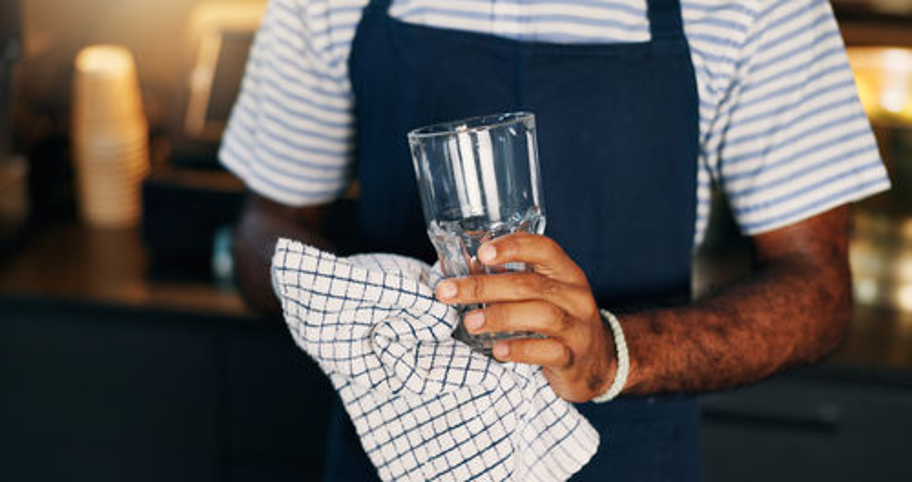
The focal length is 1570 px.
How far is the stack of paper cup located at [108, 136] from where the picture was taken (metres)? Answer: 2.026 metres.
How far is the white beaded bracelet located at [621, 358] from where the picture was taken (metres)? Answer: 1.114 metres.
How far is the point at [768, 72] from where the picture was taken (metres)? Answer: 1.199 metres.
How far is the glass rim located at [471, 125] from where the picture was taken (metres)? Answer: 1.080 metres.
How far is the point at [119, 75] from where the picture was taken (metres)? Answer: 2.019 metres.
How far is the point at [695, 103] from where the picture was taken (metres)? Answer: 1.207 metres.
